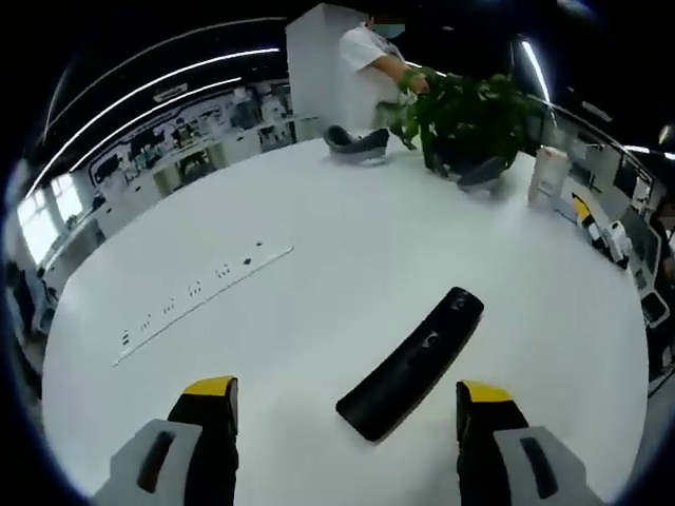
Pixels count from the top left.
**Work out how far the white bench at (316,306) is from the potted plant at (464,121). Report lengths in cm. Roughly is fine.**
46 cm

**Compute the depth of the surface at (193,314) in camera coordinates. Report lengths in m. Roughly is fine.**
Its depth is about 0.20 m.

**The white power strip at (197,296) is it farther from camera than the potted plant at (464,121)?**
No.

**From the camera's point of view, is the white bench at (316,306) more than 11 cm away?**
Yes.

